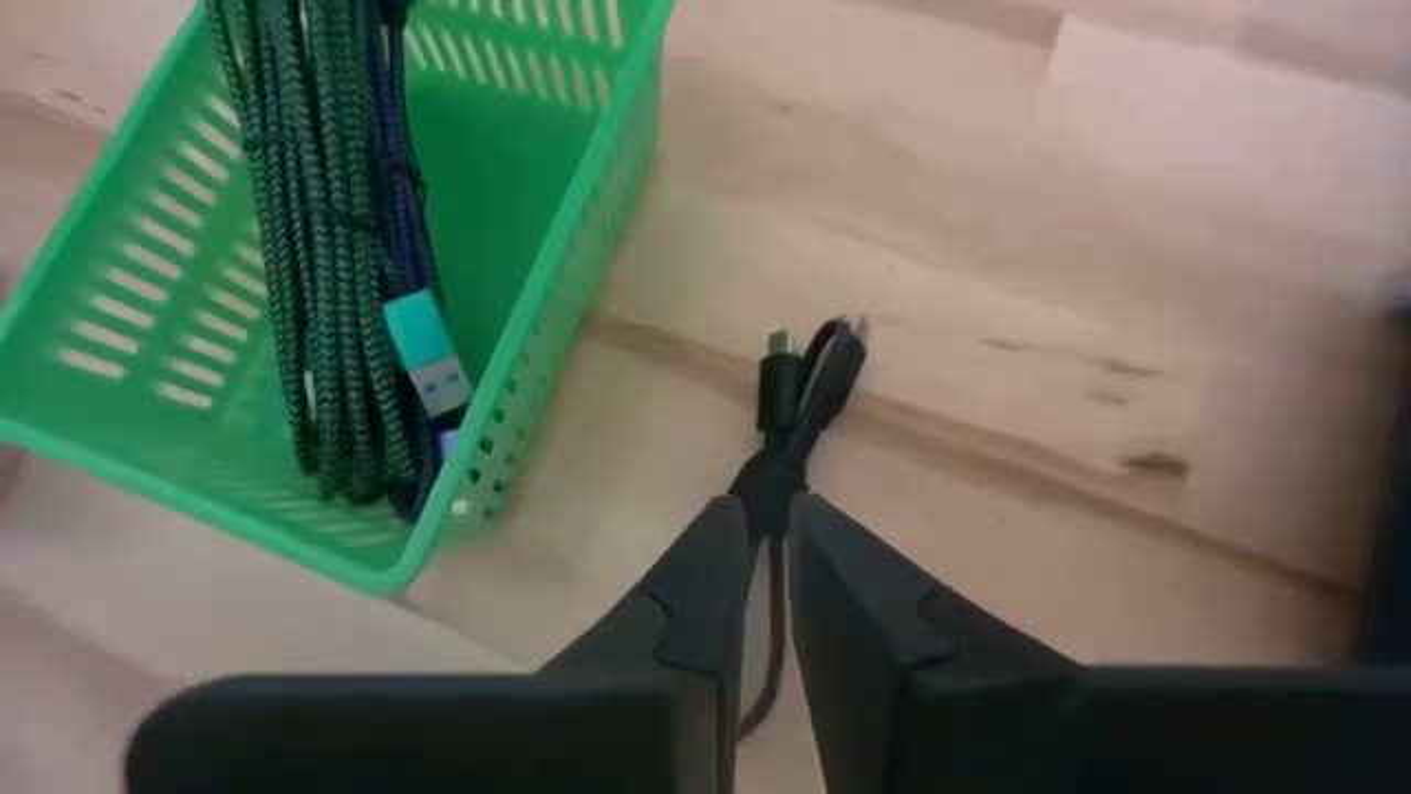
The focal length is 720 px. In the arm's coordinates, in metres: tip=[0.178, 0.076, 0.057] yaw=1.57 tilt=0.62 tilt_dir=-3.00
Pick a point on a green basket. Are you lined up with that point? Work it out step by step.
Green basket: at (139, 389)
Going straight down, the gripper lands at: (771, 550)
Error right in the picture ≈ -0.155 m
Error up in the picture ≈ 0.037 m
Picture right, in the arm's axes = (cos(yaw), sin(yaw)) = (cos(1.57), sin(1.57)) = (0.001, 1.000)
Picture up, in the arm's axes = (-sin(yaw), cos(yaw)) = (-1.000, 0.001)
Move = error right · picture right + error up · picture up = -0.155 · (0.001, 1.000) + 0.037 · (-1.000, 0.001) = (-0.037, -0.155) m
New position = tip + move = (0.178, 0.076) + (-0.037, -0.155) = (0.141, -0.079) m
Length of the move = √((-0.037)² + (-0.155)²) = 0.159 m
Lined up (within 0.02 m)? 0.159 ≥ 0.02, so no
